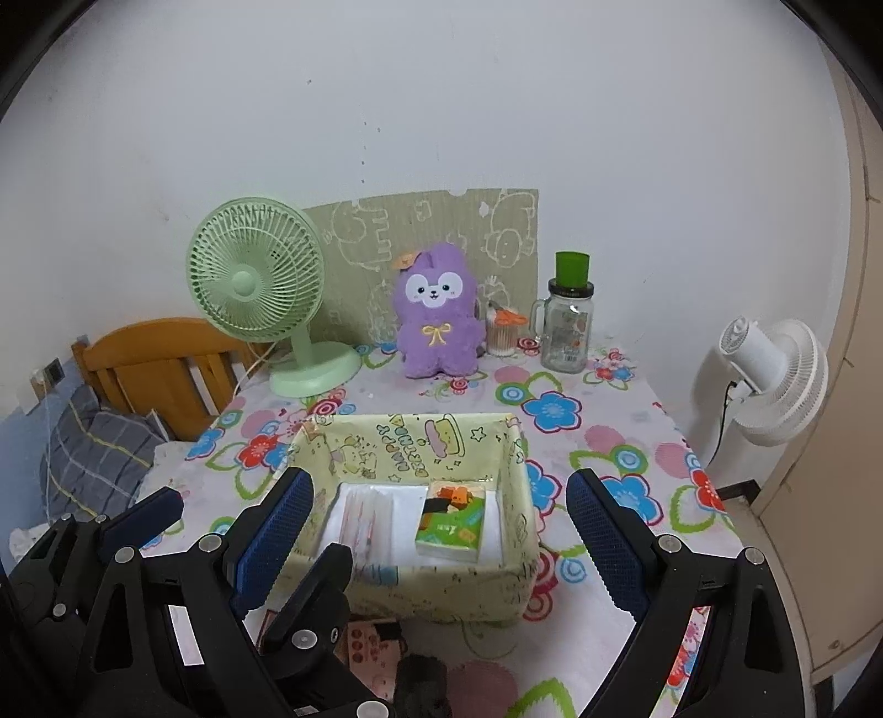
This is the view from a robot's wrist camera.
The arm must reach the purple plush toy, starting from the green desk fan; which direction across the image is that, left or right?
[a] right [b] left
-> [a] right
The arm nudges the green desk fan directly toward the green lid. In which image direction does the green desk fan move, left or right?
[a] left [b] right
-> [b] right
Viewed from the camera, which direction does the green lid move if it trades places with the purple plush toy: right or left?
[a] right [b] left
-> [b] left
